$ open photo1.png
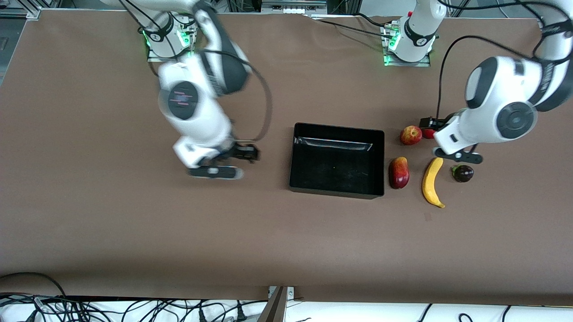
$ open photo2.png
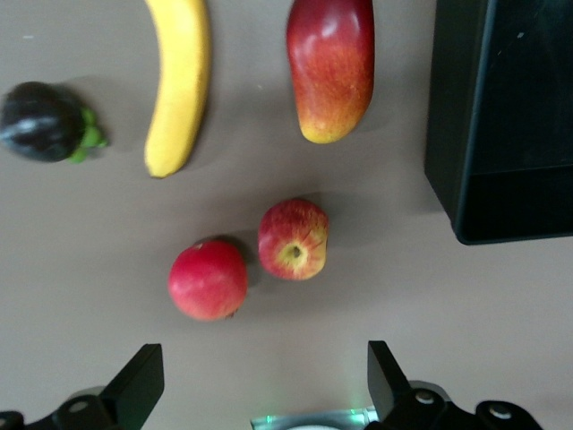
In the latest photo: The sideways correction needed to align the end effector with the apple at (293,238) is 0.014 m to the right.
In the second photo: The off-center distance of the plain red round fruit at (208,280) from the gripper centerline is 0.066 m to the left.
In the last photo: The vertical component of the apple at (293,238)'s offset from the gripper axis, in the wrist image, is 0.033 m up.
